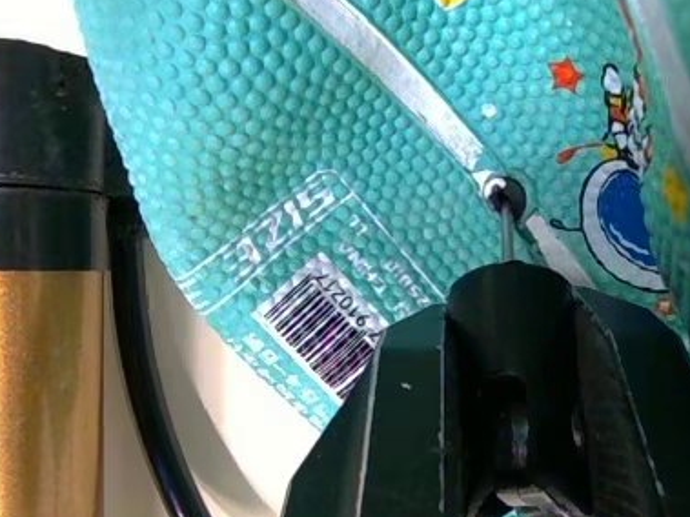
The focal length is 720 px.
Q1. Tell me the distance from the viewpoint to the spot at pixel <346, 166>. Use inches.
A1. approximately 4.5 in

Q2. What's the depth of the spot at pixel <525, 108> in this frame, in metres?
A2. approximately 0.111 m

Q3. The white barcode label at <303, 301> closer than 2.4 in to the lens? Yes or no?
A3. no

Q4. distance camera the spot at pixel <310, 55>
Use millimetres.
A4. approximately 105 mm

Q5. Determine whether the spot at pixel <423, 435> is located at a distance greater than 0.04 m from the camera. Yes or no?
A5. yes

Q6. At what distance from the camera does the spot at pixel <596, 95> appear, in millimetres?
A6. approximately 107 mm

